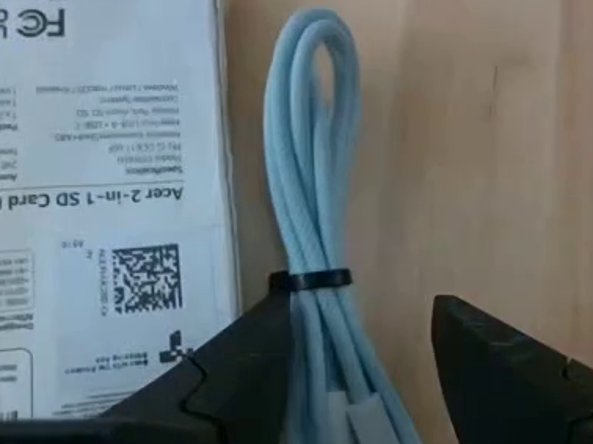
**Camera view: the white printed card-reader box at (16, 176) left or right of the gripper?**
left

